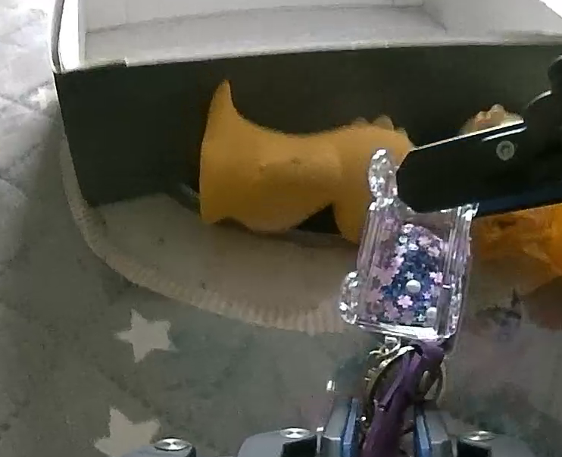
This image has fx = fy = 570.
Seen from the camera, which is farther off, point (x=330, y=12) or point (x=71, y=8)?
point (x=330, y=12)
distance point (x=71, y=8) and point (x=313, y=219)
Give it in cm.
17.8
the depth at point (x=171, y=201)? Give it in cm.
25.6
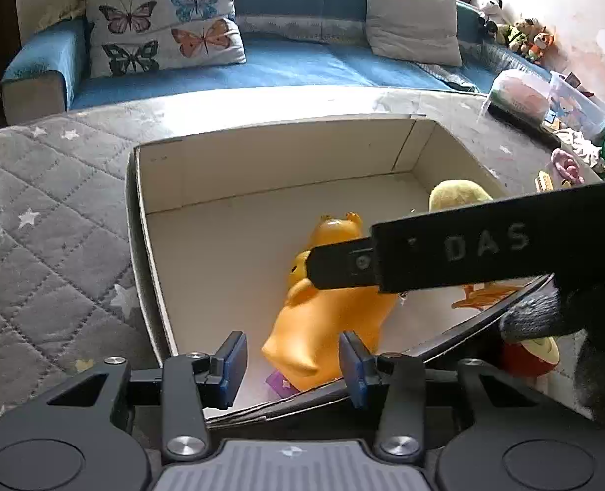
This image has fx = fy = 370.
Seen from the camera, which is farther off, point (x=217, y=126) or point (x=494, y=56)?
point (x=494, y=56)
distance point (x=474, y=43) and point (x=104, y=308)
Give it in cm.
246.4
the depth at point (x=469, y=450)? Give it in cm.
5.6
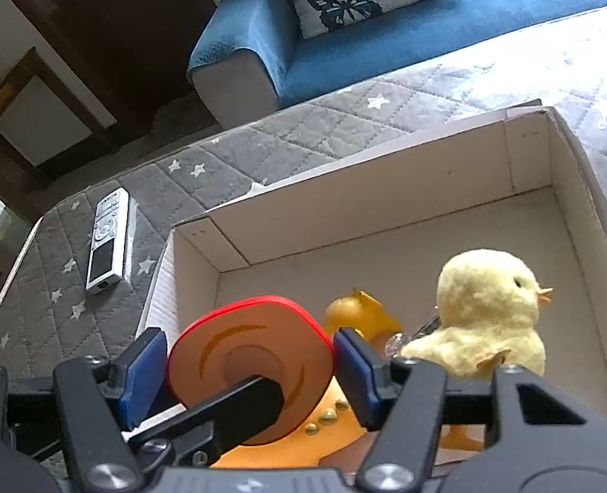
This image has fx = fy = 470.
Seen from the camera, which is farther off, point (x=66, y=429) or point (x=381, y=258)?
point (x=381, y=258)
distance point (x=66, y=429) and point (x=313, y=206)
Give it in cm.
26.9
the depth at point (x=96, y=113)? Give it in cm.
230.6
